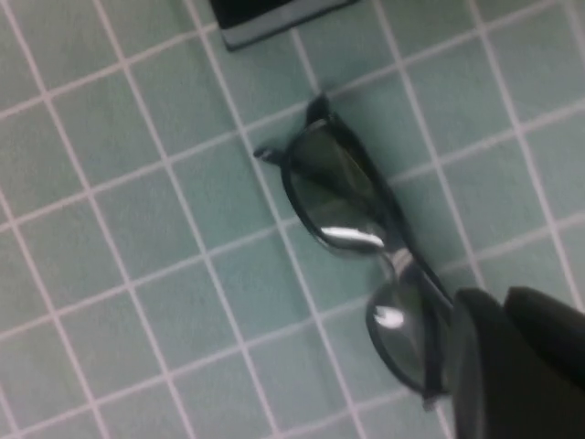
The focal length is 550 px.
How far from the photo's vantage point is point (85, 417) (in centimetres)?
27.6

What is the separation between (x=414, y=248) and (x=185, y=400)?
0.134 meters

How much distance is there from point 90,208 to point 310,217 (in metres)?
0.105

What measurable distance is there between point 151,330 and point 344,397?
9.9 centimetres

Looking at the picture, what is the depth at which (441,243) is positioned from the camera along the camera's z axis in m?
0.265

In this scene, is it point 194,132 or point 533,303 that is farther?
point 194,132

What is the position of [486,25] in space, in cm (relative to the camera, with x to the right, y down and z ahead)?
(8.8, -9.3, 25.3)

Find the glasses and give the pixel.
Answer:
(352, 206)

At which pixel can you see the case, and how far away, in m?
(266, 18), 0.247 m

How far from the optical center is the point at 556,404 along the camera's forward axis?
0.065m

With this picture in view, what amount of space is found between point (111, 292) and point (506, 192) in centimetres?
19.4

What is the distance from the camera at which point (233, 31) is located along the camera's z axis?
250mm

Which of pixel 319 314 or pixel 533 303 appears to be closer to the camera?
pixel 533 303

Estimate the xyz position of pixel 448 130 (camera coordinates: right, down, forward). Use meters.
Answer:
(0.073, -0.047, 0.258)

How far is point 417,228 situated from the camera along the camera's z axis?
0.867 ft

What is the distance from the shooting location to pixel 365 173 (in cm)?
25.9

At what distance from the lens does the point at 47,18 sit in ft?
0.846

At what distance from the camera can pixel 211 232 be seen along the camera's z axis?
0.873 ft
